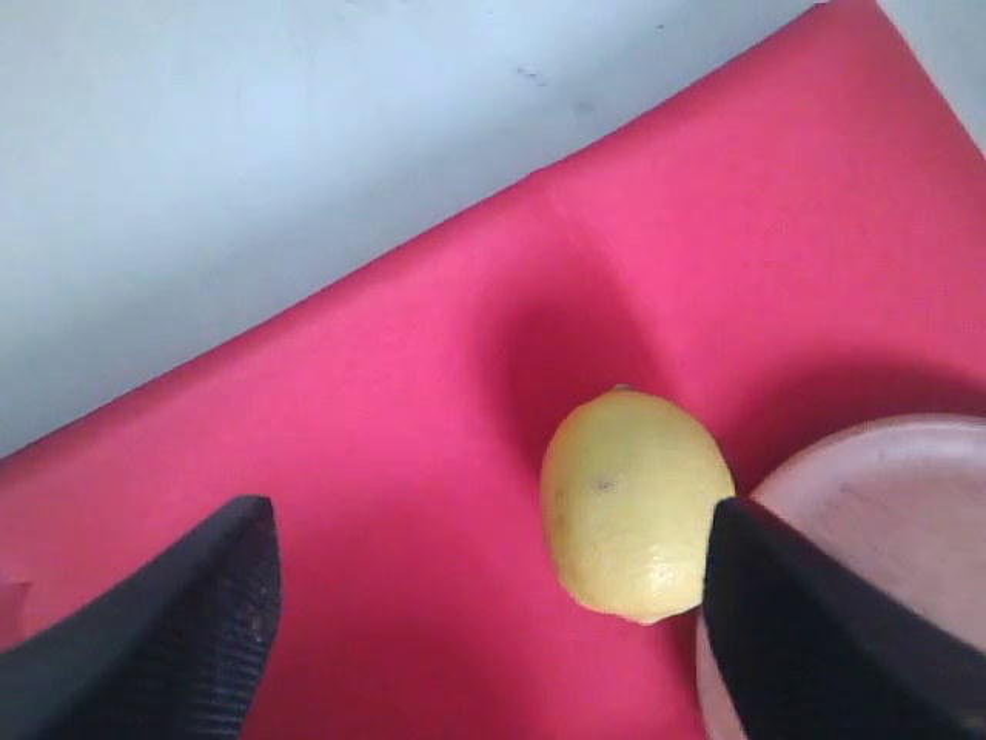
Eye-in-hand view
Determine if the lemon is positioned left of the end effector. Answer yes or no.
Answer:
no
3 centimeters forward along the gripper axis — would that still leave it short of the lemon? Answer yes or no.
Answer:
yes
